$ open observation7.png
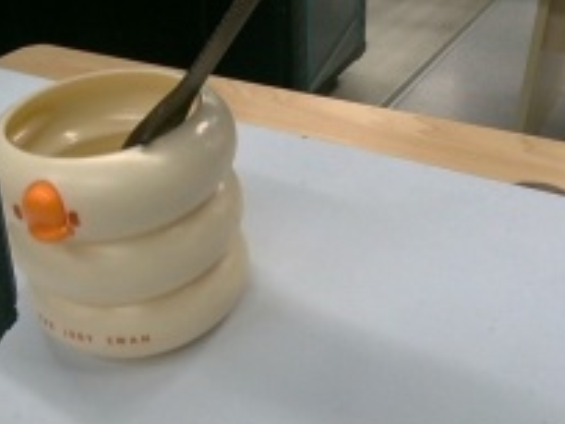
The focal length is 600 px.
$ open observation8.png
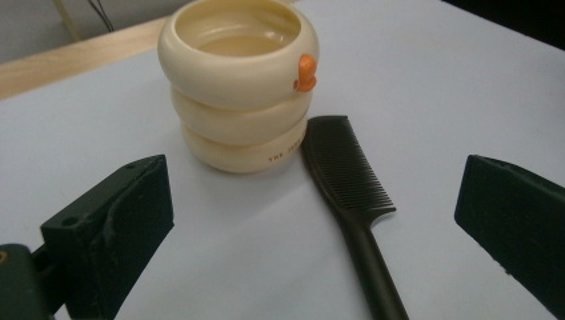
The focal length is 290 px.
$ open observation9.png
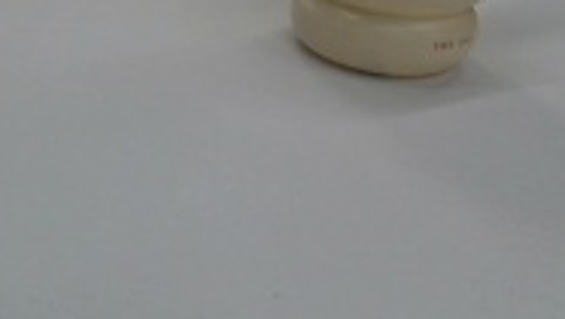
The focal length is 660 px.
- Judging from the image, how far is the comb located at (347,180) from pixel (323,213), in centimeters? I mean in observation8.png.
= 3.3
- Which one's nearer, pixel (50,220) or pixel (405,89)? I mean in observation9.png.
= pixel (50,220)
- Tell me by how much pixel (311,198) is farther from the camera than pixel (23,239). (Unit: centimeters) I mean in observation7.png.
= 12.7
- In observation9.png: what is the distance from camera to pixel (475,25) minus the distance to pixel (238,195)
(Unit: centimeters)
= 12.0
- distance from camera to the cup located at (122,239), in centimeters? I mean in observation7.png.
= 22.3
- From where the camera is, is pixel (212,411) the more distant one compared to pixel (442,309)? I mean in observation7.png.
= no
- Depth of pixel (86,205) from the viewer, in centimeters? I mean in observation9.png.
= 23.2
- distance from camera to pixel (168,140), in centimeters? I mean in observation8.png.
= 24.7
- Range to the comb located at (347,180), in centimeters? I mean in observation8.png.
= 22.4
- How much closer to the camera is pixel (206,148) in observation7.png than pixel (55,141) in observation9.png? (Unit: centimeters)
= 3.8
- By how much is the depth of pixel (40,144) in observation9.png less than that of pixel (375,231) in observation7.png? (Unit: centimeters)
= 6.8
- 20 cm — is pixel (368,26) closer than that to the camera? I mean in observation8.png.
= no
